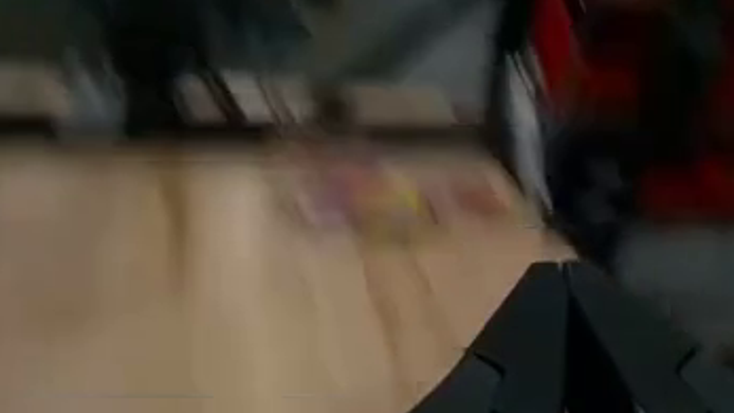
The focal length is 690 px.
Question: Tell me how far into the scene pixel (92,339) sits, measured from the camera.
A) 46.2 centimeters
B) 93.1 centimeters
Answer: A)

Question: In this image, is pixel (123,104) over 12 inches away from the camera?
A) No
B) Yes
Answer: B)

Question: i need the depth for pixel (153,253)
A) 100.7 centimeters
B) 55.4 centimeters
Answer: B)

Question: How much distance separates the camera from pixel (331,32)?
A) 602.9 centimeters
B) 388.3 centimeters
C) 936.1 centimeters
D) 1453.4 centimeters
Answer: B)

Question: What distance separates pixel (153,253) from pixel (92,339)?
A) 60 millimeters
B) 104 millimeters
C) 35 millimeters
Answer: B)

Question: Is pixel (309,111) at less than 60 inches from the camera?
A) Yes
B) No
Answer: A)

